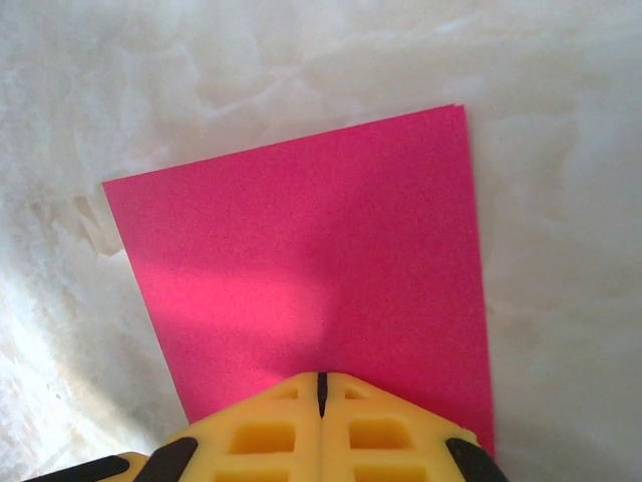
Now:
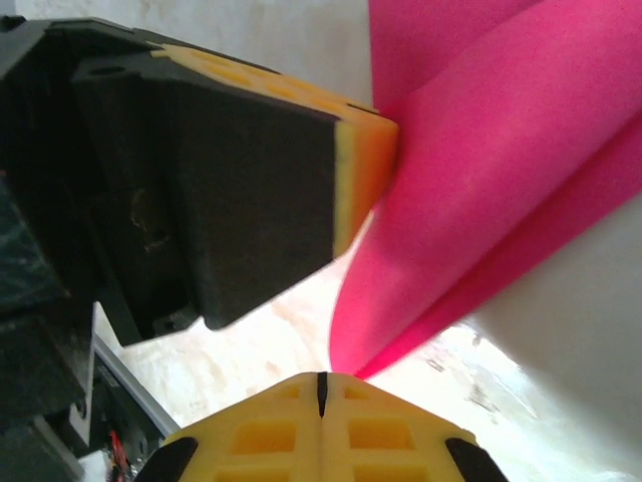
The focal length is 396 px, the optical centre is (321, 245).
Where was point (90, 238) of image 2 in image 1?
out of view
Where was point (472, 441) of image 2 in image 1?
on the gripper
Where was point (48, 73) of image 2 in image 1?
out of view
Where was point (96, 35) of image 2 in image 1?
moved
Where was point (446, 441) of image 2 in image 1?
on the gripper
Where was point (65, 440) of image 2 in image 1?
out of view
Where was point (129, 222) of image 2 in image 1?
out of view
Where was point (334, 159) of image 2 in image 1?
out of view
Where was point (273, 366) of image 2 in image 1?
out of view
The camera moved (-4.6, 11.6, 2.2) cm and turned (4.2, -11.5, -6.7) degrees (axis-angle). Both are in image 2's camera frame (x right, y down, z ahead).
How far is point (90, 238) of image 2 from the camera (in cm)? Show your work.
Same point in image 1: out of view, so can't triangulate
Depth: about 7.6 cm
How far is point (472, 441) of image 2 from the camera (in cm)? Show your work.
Same point in image 1: it moves with the camera, so can't triangulate
Depth: about 6.3 cm
